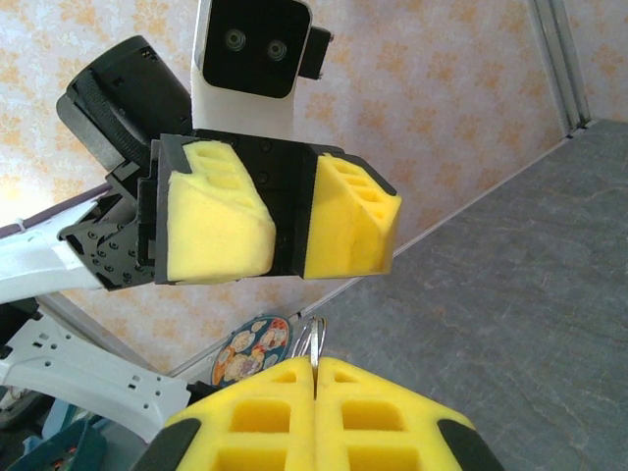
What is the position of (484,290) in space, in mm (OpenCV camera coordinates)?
(230, 81, 529)

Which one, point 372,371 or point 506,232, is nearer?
point 372,371

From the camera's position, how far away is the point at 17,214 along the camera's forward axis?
0.631 metres

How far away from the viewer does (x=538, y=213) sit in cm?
58.1

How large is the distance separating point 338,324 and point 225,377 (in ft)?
0.774

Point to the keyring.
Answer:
[314, 337]

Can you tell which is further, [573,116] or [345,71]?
[573,116]

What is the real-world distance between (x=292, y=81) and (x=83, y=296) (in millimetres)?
720

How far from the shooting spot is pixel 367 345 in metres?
0.572

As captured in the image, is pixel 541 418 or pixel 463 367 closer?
pixel 541 418

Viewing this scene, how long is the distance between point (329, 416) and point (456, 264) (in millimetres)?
572

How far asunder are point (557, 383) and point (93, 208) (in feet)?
1.522

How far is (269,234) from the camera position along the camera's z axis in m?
0.110

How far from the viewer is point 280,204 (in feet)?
0.617

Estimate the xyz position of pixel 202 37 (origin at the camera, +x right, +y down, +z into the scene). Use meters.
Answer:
(-0.046, -0.078, 0.153)

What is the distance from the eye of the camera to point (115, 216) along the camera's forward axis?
0.274 metres

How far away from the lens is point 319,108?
652 mm

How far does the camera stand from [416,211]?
0.768 m
